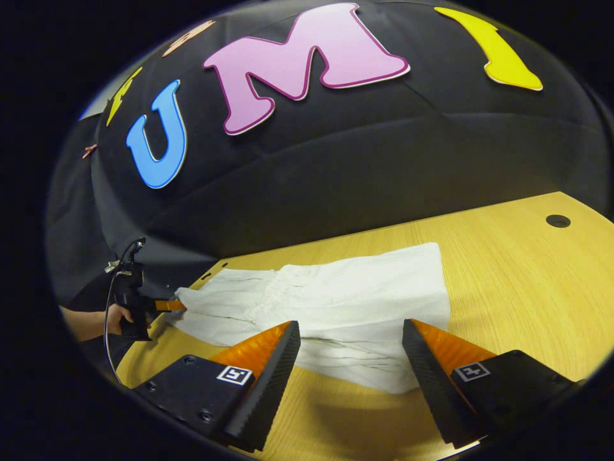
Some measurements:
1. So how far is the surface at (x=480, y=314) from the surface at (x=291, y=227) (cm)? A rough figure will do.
42 cm
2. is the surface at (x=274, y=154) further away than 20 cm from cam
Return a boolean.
true
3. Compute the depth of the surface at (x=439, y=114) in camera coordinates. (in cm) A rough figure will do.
24 cm
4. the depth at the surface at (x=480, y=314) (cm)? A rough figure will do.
14 cm
